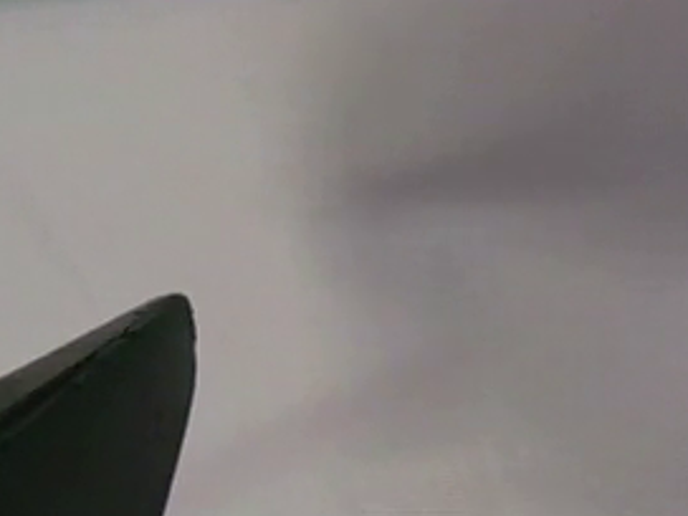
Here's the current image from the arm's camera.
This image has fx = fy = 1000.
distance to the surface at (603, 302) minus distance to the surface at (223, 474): -3.9 cm.
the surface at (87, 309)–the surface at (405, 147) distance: 7.5 cm.
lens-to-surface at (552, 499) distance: 19.3 cm.
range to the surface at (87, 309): 20.4 cm.
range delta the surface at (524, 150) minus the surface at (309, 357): -2.9 cm.
